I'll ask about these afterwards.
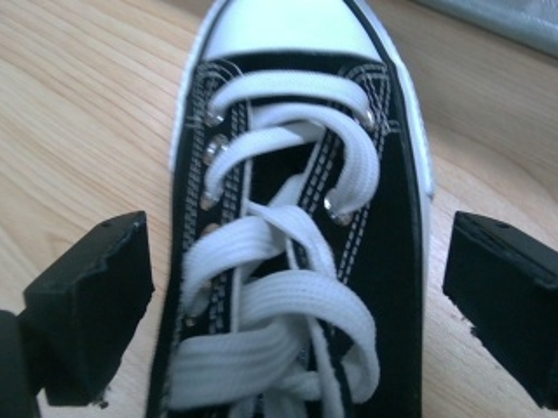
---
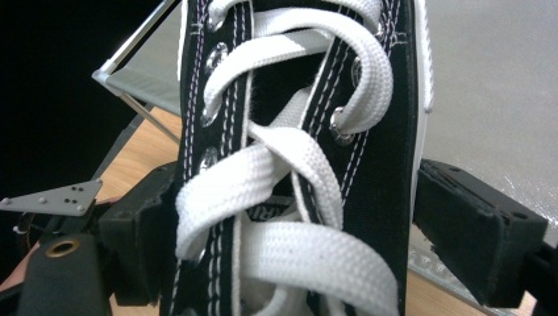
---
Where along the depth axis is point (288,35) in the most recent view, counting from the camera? Approx. 2.8 in.
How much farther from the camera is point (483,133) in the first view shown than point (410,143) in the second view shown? 3.2 in.
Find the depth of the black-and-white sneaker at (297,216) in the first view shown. Approx. 3.3 in.
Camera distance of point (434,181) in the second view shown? Approx. 3.2 in.
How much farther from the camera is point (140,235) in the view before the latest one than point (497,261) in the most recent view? 0.9 in.
